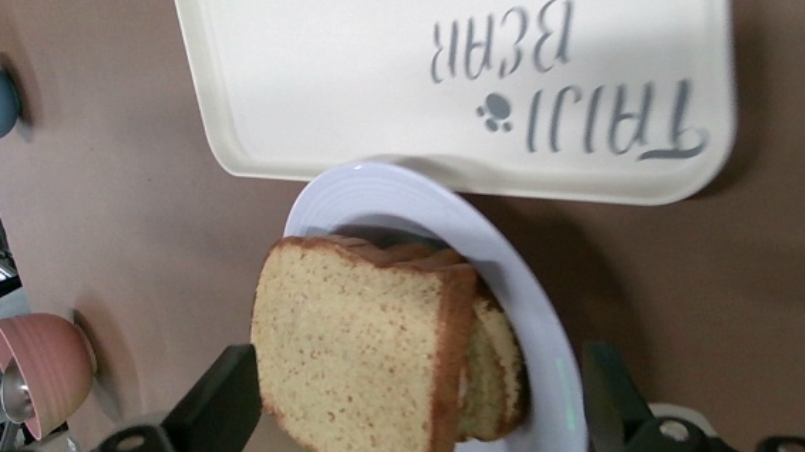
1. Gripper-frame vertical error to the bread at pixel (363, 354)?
down 5.1 cm
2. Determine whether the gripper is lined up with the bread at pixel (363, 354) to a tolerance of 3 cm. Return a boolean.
false
